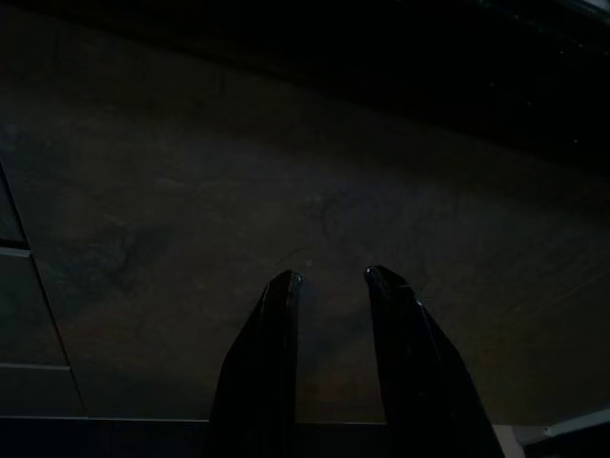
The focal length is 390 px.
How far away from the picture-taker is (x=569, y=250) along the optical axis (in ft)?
1.114

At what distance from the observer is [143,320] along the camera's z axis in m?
0.374

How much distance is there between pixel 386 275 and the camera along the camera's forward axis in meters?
0.100

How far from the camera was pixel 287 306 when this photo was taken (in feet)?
0.286

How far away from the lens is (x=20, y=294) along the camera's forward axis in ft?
1.078

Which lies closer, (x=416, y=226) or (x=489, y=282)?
(x=416, y=226)

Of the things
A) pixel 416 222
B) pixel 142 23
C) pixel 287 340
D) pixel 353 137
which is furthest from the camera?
pixel 416 222

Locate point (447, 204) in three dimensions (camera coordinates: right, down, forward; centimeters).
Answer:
(9.9, -1.3, 28.3)

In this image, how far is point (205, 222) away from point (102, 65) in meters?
0.124

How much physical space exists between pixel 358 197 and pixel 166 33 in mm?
157

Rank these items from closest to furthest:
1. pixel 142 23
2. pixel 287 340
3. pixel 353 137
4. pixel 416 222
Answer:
pixel 287 340, pixel 142 23, pixel 353 137, pixel 416 222

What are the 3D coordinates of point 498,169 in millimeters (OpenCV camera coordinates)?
(126, -36, 259)

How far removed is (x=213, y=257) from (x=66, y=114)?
0.477ft

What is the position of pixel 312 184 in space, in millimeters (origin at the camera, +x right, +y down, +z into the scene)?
(-1, -26, 260)

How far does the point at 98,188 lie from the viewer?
0.250m

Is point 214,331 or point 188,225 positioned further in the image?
point 214,331

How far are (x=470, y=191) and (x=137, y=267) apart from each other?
0.269 metres

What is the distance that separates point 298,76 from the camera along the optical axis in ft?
0.659

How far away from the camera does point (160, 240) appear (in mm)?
291

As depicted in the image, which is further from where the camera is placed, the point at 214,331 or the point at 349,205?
the point at 214,331

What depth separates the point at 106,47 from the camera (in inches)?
7.19

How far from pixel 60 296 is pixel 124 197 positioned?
5.85 inches

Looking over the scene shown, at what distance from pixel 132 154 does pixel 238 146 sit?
0.216 ft
